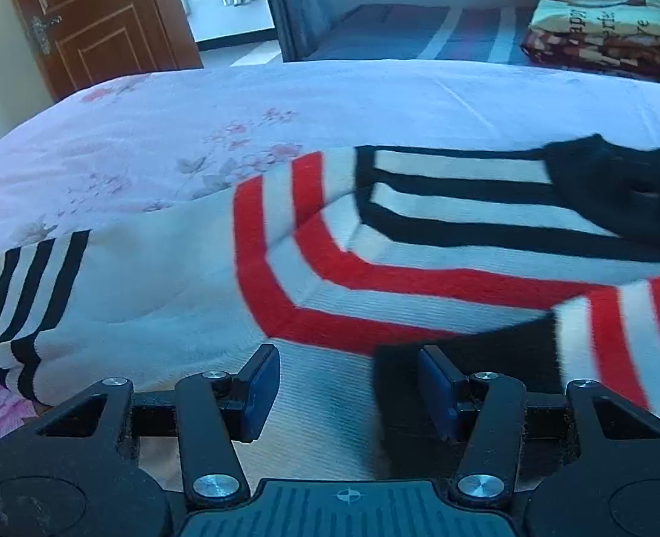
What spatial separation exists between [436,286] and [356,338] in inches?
1.76

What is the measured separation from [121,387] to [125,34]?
239.4 cm

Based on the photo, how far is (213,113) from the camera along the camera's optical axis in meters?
0.436

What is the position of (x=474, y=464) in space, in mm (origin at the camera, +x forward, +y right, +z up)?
(63, 22, -31)

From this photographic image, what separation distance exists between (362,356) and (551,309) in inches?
3.33

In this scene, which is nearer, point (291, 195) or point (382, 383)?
point (382, 383)

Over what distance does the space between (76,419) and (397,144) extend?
0.929 ft

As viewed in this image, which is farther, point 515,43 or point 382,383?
point 515,43

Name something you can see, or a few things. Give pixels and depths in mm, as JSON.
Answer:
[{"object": "bed", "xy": [229, 113], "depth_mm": 424}]

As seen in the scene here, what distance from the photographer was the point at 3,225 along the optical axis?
0.366 meters

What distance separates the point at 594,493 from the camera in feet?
0.165

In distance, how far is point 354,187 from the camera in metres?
0.265

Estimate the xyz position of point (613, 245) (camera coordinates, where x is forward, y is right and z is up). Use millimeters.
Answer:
(196, 144, 10)

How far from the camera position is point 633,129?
26.7cm

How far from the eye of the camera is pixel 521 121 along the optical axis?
0.304 metres

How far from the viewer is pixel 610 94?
0.308m

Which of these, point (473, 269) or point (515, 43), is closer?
point (473, 269)

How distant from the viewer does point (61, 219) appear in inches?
13.61
